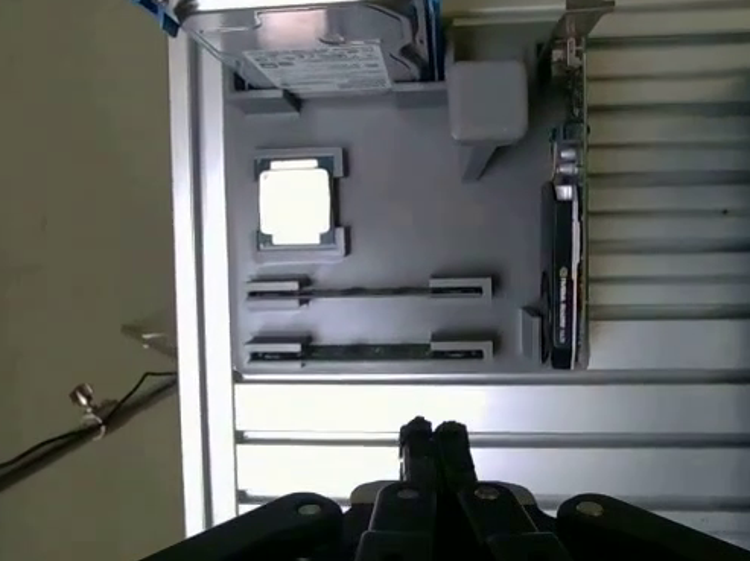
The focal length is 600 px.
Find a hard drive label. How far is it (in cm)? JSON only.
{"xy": [346, 69], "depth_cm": 29.5}
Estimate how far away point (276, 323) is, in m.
0.371
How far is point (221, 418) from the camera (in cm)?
38.6
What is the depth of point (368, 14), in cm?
22.8
